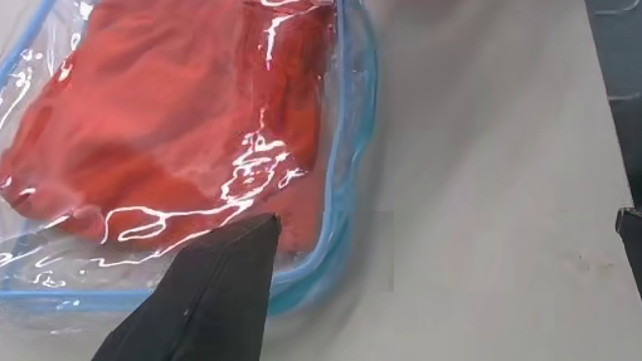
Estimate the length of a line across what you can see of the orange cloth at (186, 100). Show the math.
Real size ≈ 14.8 cm
Edge pixels: (41, 92), (321, 108)
Size in the image = √((321 − 41)² + (108 − 92)²) = 280 px
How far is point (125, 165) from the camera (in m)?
0.228
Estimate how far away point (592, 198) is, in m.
0.256
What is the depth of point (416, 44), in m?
0.309
